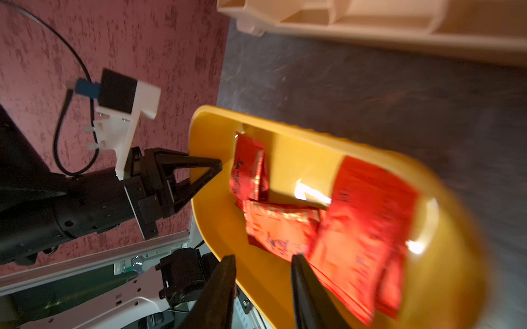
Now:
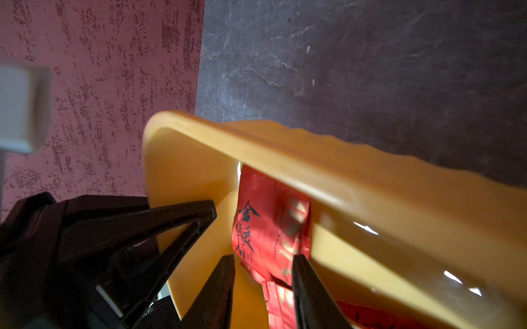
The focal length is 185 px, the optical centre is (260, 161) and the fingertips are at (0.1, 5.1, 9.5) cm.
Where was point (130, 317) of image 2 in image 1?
[177, 205]
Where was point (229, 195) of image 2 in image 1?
[229, 160]
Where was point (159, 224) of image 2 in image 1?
[194, 162]
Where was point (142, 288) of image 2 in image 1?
[181, 194]
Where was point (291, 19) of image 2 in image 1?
[275, 60]
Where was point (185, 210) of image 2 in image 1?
[207, 160]
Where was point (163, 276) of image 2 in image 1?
[191, 193]
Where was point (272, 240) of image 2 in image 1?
[248, 176]
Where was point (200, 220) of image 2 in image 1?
[213, 168]
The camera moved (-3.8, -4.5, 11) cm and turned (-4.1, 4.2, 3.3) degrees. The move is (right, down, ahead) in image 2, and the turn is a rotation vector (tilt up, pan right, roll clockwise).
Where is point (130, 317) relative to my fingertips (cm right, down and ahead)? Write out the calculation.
In image 1: (177, 205)
Lens distortion: small
Corrected for the turn = (177, 205) rotated by (4.1, -4.2, -3.3) degrees = (164, 198)
Shift in y = 198 - 317 = -119 px
Pixels from centre = 198 - 161 = 37 px
Depth = (focal length · move down - pixels from centre · move ahead) / shift = (185 · (-4.5) - 37 · 11) / (-119) = (-832.5 - 407) / (-119) = -1239.5 / (-119) = 10.4 cm
Right of the camera ≈ -7.3 cm
Down from the camera ≈ 8.2 cm
From the fingertips = (right, down, depth) - fingertips = (-7.3, 8.2, 10.4) - (0.1, 5.1, 9.5) = (-7.4, 3.1, 0.9) cm
Between the fingers? no
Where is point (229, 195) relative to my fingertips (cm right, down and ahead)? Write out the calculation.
In image 1: (229, 160)
Lens distortion: small
Corrected for the turn = (229, 160) rotated by (4.1, -4.2, -3.3) degrees = (214, 149)
Shift in y = 149 - 195 = -46 px
Pixels from centre = 149 - 161 = -12 px
Depth = (focal length · move down - pixels from centre · move ahead) / shift = (185 · (-4.5) - (-12) · 11) / (-46) = (-832.5 - (-132)) / (-46) = -700.5 / (-46) = 15.2 cm
Right of the camera ≈ -2.5 cm
Down from the camera ≈ 2.5 cm
From the fingertips = (right, down, depth) - fingertips = (-2.5, 2.5, 15.2) - (0.1, 5.1, 9.5) = (-2.6, -2.6, 5.7) cm
Between the fingers? no
